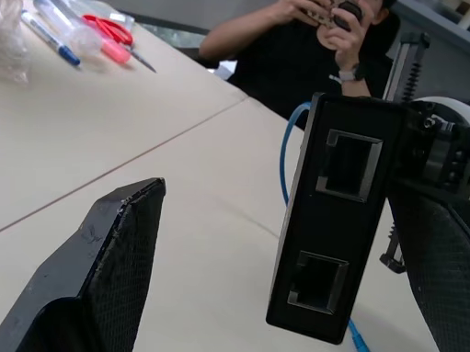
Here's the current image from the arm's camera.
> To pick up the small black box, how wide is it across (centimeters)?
2.2 centimeters
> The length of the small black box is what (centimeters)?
6.3 centimeters
